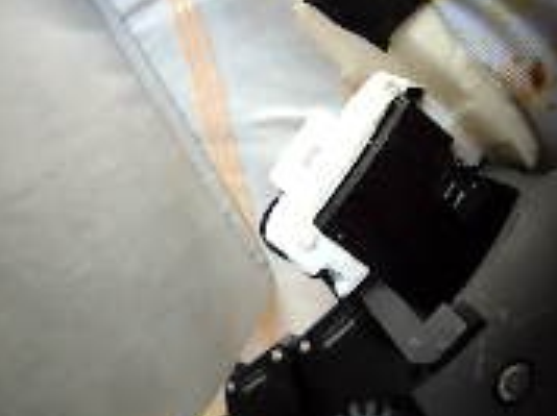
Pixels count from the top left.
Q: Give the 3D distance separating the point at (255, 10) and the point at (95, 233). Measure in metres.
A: 0.100 m
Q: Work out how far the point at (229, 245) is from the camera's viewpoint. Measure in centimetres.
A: 11.9 cm
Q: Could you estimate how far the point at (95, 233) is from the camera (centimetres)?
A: 6.2 cm
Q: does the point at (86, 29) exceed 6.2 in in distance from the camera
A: No
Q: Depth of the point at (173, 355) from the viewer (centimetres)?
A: 7.9 cm
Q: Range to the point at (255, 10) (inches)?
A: 2.8 in
